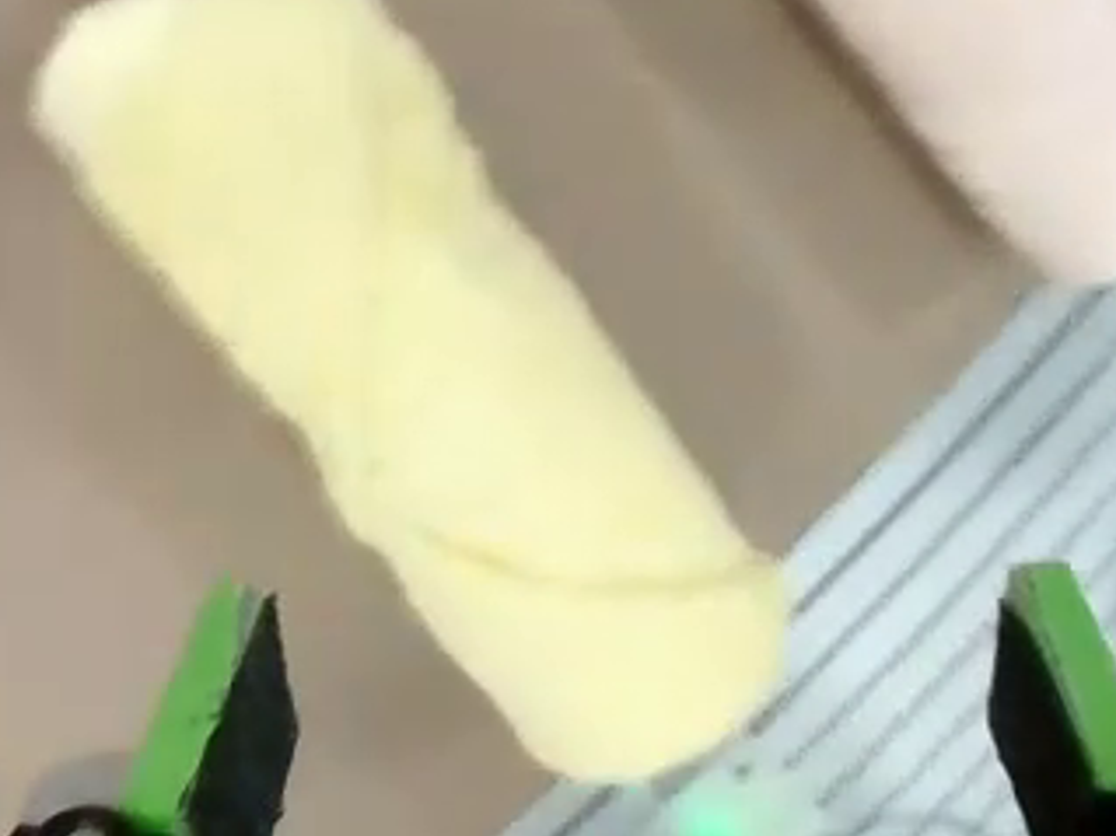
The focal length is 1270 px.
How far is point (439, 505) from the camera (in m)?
0.276
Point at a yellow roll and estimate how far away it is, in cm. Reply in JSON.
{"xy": [246, 120], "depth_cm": 25.3}
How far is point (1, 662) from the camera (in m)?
0.301
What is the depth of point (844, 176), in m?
0.386
